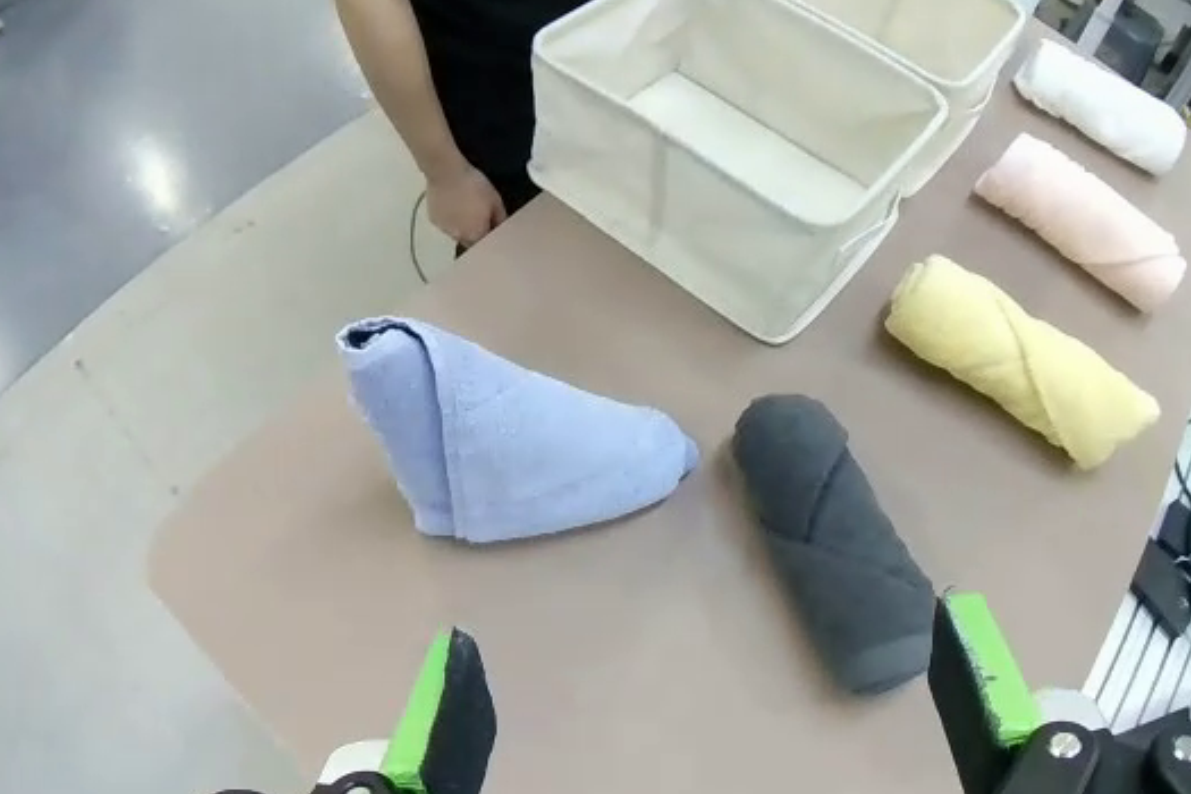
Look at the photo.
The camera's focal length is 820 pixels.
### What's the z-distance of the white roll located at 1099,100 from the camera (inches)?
30.7 inches

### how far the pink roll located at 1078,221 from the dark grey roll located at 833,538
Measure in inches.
17.1 inches

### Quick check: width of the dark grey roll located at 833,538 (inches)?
3.2 inches

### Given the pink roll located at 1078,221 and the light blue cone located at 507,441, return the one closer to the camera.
the light blue cone

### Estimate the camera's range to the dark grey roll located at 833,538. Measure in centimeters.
49.7 centimeters

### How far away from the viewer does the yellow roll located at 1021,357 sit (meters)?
0.584 meters

